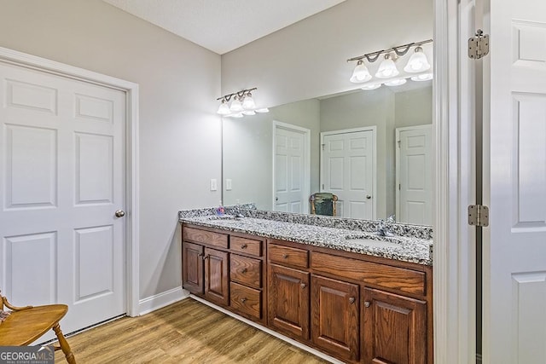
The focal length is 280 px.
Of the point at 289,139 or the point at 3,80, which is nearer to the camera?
the point at 3,80

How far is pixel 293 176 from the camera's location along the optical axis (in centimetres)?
262

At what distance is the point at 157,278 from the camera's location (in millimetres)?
2604

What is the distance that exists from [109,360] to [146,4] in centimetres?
264

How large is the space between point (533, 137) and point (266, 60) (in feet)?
7.18

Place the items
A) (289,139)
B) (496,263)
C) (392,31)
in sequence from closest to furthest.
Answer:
1. (496,263)
2. (392,31)
3. (289,139)

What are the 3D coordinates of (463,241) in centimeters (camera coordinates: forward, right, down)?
(131, 90, 28)

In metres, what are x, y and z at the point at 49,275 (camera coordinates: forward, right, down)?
(2.02, -1.63, 0.69)

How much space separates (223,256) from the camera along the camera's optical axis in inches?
94.4

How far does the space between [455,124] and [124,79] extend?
8.00 feet

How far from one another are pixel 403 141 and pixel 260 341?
1.81m

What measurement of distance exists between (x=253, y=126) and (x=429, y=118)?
5.48 ft

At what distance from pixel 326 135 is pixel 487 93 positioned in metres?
1.26

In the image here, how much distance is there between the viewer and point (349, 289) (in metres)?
1.65

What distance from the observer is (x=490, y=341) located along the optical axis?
1.25 m

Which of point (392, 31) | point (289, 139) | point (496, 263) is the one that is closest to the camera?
point (496, 263)

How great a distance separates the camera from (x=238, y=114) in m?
2.99

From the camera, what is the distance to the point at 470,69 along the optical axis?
131 centimetres

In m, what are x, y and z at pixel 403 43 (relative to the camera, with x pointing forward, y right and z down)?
(1.93, 0.91, -0.97)

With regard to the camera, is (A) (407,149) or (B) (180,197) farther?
(B) (180,197)

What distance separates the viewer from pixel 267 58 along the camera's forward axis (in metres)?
2.74

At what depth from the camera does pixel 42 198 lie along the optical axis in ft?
6.49

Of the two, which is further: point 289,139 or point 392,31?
point 289,139
